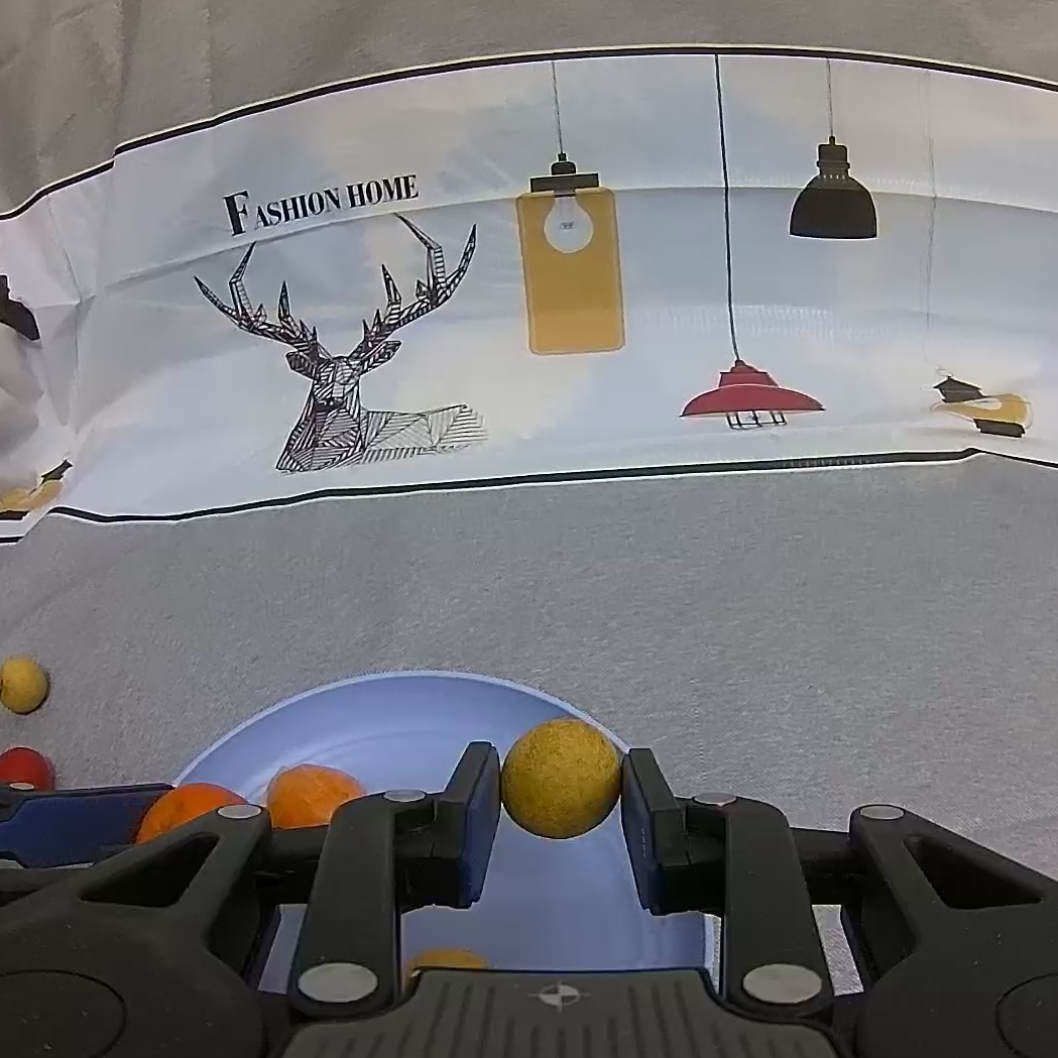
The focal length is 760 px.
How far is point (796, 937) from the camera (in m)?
0.065
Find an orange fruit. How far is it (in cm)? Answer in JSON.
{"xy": [303, 796], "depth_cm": 23.3}
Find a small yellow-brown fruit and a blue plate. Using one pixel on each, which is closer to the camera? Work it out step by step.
Small yellow-brown fruit: at (560, 774), depth ≈ 13.6 cm
Blue plate: at (560, 906), depth ≈ 22.7 cm
Comparison: 13.6 < 22.7
Closer to the camera: small yellow-brown fruit
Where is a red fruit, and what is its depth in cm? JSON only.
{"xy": [16, 765], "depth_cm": 25.2}
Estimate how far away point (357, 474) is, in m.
0.402
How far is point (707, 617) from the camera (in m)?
0.310
